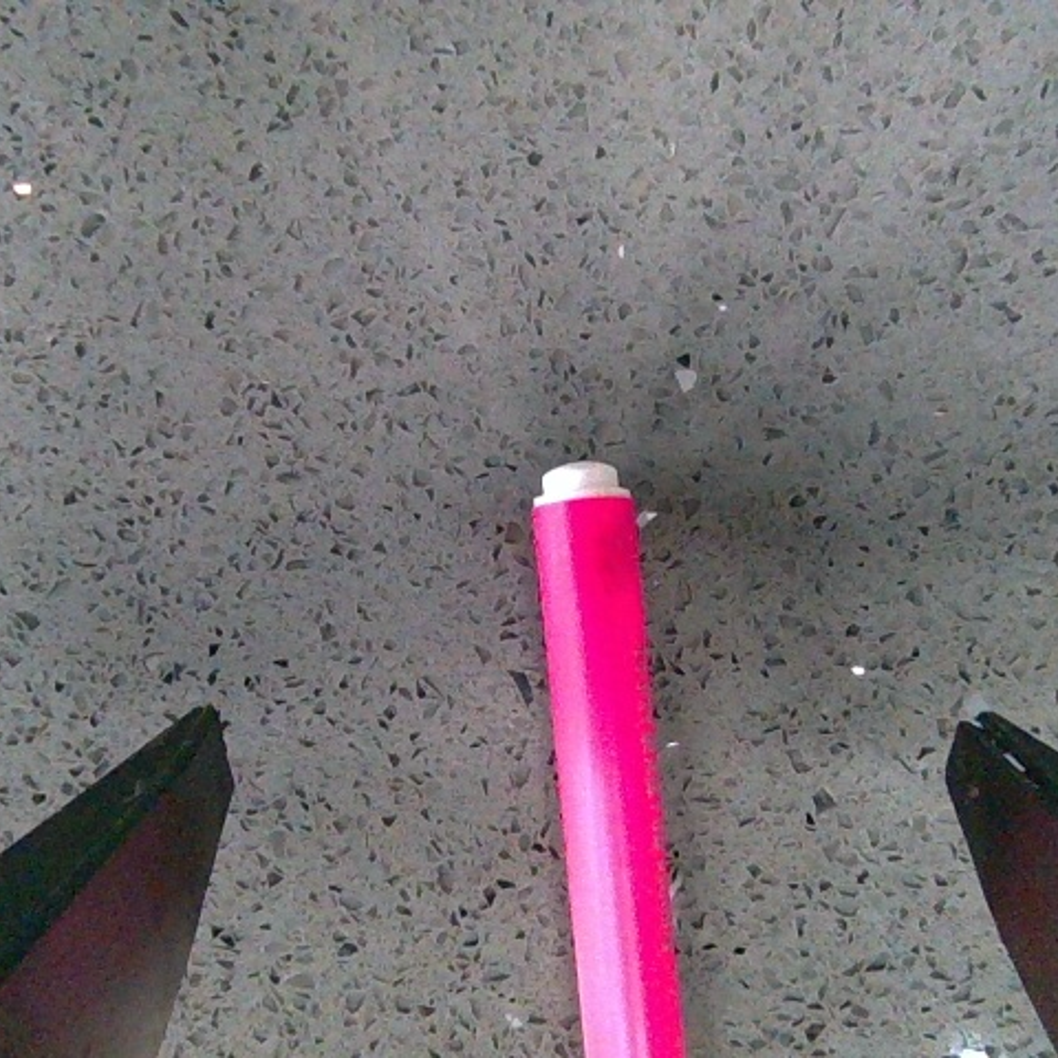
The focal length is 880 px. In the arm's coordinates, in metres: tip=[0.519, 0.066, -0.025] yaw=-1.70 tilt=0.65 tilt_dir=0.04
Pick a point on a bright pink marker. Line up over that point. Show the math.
Bright pink marker: at (605, 772)
Going straight down, the gripper lands at: (575, 716)
Offset right in the image ≈ 0.004 m
Offset up in the image ≈ -0.009 m
Image right, in the arm's axes = (cos(yaw), sin(yaw)) = (cos(-1.70), sin(-1.70)) = (-0.129, -0.992)
Image up, in the arm's axes = (-sin(yaw), cos(yaw)) = (0.992, -0.129)
Move = offset right · image right + offset up · image up = 0.004 · (-0.129, -0.992) + (-0.009) · (0.992, -0.129) = (-0.009, -0.003) m
New position = tip + move = (0.519, 0.066) + (-0.009, -0.003) = (0.510, 0.063) m
Distance to move = √((-0.009)² + (-0.003)²) = 0.009 m
Already lined up (within 0.02 m)? 0.009 < 0.02, so yes
